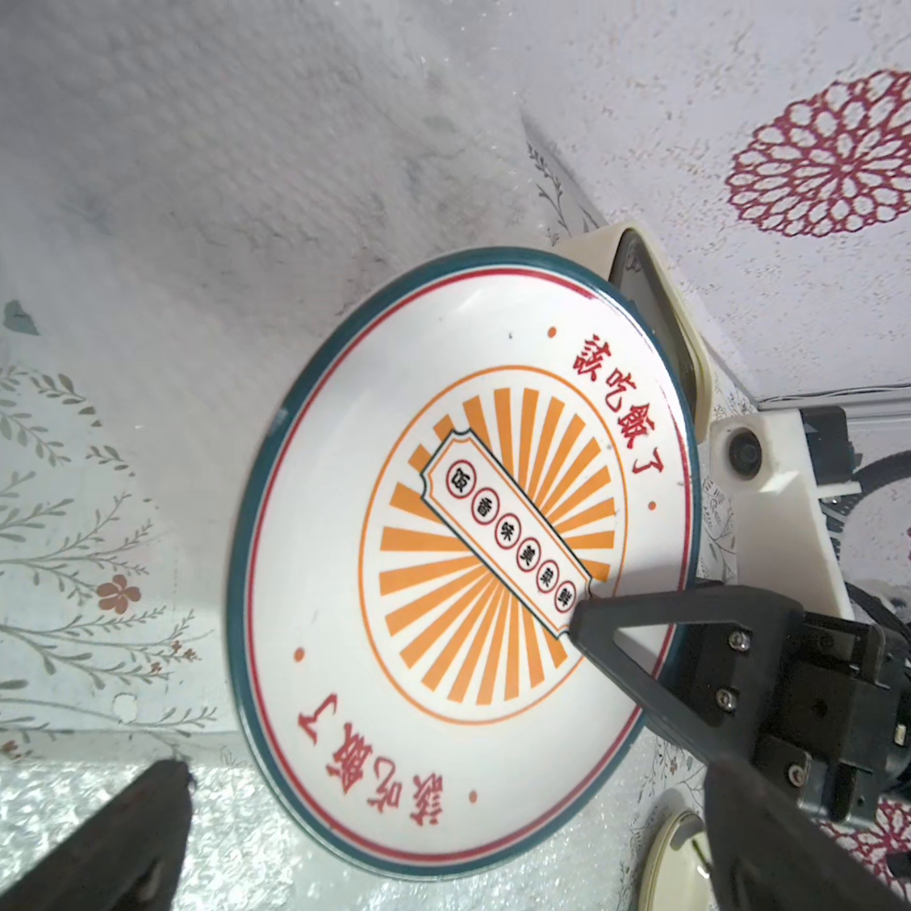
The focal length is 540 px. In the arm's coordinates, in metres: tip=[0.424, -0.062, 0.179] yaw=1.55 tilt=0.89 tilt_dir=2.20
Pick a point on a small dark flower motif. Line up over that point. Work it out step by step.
Small dark flower motif: pixel (119, 593)
Going straight down, the gripper lands at: (300, 697)
Offset right in the image ~ -0.016 m
Offset up in the image ~ 0.013 m
Image right, in the arm's axes = (cos(yaw), sin(yaw)) = (cos(1.55), sin(1.55)) = (0.021, 1.000)
Image up, in the arm's axes = (-sin(yaw), cos(yaw)) = (-1.000, 0.021)
Move = offset right * image right + offset up * image up = -0.016 * (0.021, 1.000) + 0.013 * (-1.000, 0.021) = (-0.013, -0.016) m
Goal = tip + move = (0.424, -0.062) + (-0.013, -0.016) = (0.411, -0.078) m
Length of the move = sqrt((-0.013)**2 + (-0.016)**2) = 0.021 m
Lined up to begin with (within 0.02 m)? 0.021 >= 0.02, so no
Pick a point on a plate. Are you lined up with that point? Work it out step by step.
Plate: pixel (474, 482)
Going straight down, the gripper lands at: (300, 697)
Offset right in the image ~ 0.056 m
Offset up in the image ~ 0.051 m
Image right, in the arm's axes = (cos(yaw), sin(yaw)) = (cos(1.55), sin(1.55)) = (0.021, 1.000)
Image up, in the arm's axes = (-sin(yaw), cos(yaw)) = (-1.000, 0.021)
Move = offset right * image right + offset up * image up = 0.056 * (0.021, 1.000) + 0.051 * (-1.000, 0.021) = (-0.050, 0.057) m
Goal = tip + move = (0.424, -0.062) + (-0.050, 0.057) = (0.374, -0.005) m
Length of the move = sqrt((-0.050)**2 + 0.057**2) = 0.076 m
Lined up (within 0.02 m)? 0.076 >= 0.02, so no
